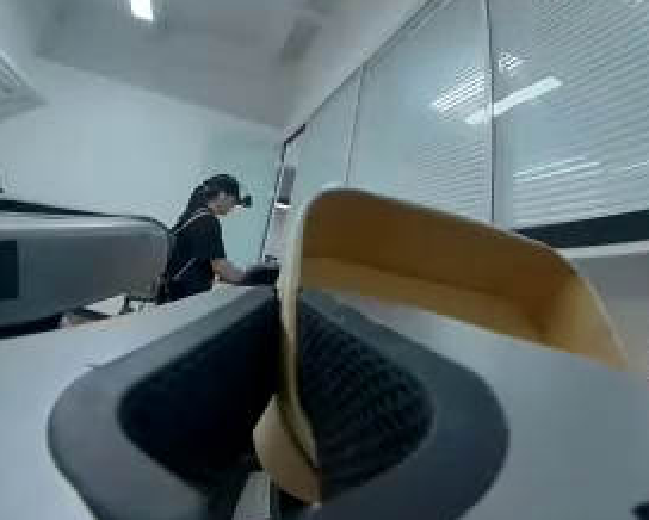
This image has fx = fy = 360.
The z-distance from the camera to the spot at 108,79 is 3.164m.
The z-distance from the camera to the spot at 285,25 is 2.985m.
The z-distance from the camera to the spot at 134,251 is 0.121m.
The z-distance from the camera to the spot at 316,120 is 2.744m.
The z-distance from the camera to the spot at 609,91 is 0.627m.
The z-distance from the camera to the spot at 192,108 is 3.483m.
